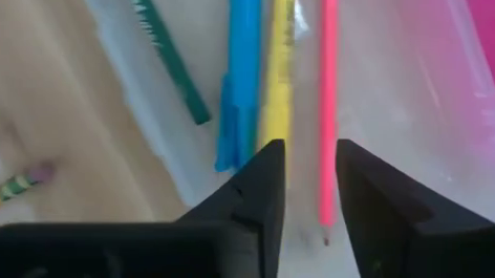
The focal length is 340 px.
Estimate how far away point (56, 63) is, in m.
0.145
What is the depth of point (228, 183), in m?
0.074
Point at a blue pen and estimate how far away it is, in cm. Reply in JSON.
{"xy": [234, 141], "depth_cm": 14.9}
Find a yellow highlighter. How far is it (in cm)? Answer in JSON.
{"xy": [276, 109], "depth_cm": 15.2}
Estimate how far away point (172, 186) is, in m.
0.159
